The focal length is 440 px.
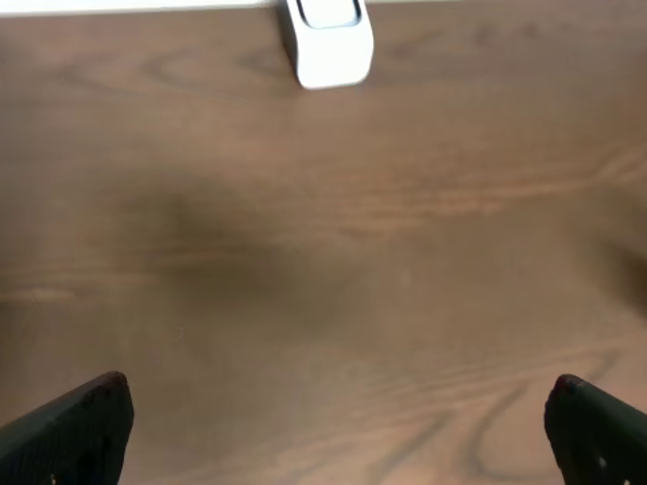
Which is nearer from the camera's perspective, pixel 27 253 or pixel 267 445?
pixel 267 445

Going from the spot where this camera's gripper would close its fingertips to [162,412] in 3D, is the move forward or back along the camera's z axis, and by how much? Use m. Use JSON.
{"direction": "forward", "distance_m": 0.244}

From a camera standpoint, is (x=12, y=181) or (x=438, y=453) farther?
(x=12, y=181)

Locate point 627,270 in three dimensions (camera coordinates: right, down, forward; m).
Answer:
(0.340, 0.031, 0.475)

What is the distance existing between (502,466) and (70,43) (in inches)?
23.75

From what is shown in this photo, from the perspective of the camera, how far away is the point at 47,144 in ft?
1.391

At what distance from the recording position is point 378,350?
1.276ft

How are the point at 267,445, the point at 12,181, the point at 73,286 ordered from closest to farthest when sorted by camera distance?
the point at 267,445, the point at 73,286, the point at 12,181

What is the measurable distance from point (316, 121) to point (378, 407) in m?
0.307

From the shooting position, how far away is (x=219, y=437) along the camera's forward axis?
33.8 centimetres

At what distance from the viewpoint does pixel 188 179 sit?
0.433 metres

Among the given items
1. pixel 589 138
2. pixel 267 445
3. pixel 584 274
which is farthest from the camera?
pixel 589 138

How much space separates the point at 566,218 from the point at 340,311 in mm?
294

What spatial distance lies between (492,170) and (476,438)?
0.967 feet

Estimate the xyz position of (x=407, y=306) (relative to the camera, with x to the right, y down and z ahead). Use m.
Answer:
(0.080, 0.060, 0.412)

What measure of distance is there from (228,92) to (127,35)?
138 millimetres

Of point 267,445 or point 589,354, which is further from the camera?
point 589,354

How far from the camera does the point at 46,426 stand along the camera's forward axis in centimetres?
7.1

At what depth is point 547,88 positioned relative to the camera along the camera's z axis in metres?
0.590

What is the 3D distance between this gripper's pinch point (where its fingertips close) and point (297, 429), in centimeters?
28.0

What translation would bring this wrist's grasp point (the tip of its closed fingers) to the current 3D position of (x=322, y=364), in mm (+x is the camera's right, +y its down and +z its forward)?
(-2, 71, 281)

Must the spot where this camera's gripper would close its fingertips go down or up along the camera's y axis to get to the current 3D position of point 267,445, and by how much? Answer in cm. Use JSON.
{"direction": "down", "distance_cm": 12.4}

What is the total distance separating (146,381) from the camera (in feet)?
1.139

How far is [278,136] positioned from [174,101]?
11.7cm

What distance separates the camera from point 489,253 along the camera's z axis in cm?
45.4

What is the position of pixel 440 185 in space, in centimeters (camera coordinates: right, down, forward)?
(13.0, -6.4, 48.3)

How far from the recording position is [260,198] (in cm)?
43.7
